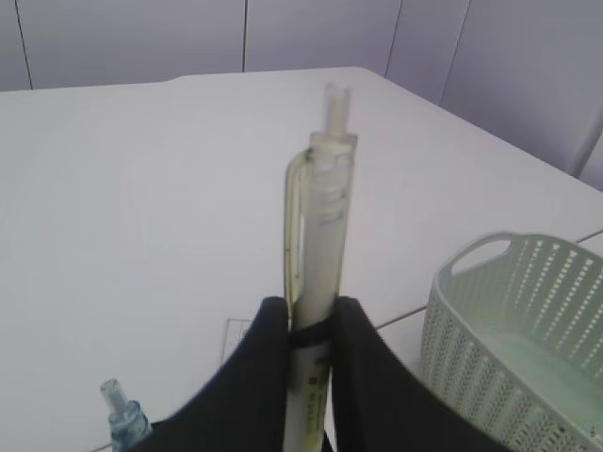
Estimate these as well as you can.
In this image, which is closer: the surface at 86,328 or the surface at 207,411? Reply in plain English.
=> Of the surface at 86,328 and the surface at 207,411, the lower depth value goes to the surface at 207,411.
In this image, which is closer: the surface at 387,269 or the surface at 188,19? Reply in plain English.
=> Of the surface at 387,269 and the surface at 188,19, the lower depth value goes to the surface at 387,269.
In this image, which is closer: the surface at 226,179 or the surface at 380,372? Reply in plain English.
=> Of the surface at 226,179 and the surface at 380,372, the lower depth value goes to the surface at 380,372.
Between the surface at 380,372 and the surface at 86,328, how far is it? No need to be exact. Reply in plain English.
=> A string stretched from the surface at 86,328 to the surface at 380,372 would measure 31 cm.
